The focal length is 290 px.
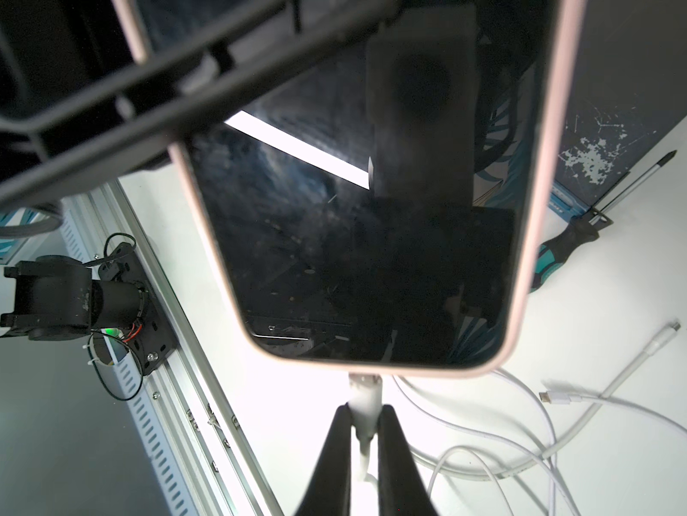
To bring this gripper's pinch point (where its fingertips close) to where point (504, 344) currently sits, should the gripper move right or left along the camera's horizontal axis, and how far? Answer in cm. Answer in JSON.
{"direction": "right", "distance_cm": 3.1}

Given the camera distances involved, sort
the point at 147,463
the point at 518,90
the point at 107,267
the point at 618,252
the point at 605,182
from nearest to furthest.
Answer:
the point at 518,90
the point at 605,182
the point at 618,252
the point at 147,463
the point at 107,267

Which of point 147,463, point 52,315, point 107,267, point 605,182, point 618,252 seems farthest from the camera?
point 107,267

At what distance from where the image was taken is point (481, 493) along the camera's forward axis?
0.28 metres

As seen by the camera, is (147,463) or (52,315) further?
(147,463)

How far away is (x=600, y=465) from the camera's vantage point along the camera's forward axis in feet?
0.80

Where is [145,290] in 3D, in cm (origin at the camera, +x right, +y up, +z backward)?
(-30.0, -4.6, -46.6)

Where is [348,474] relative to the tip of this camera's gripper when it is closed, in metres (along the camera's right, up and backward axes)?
(-0.006, 0.001, 0.026)

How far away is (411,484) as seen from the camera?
0.06 m

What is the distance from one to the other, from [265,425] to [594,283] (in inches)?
15.56

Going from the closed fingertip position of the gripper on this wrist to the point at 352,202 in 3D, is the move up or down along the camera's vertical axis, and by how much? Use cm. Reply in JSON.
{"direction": "up", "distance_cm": 6.1}

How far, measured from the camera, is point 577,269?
0.27 meters

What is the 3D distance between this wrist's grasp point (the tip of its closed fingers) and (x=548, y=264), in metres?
0.24

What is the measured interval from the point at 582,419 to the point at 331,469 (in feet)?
0.99

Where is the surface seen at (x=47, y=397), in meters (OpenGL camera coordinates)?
(-0.487, -0.215, -0.519)

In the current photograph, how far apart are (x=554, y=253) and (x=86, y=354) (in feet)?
2.20

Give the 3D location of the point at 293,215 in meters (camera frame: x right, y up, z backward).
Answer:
(-0.011, 0.009, -0.068)

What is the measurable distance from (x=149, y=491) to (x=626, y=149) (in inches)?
26.04

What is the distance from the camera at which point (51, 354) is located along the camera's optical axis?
0.53 metres

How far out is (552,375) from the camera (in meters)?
0.27

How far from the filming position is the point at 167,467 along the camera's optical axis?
0.41 m

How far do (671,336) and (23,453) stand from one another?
888mm

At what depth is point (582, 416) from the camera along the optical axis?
0.25 metres

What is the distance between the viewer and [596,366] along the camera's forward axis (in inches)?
9.98

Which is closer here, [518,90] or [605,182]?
[518,90]

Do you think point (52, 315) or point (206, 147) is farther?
point (52, 315)

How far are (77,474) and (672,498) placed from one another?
72.4 cm
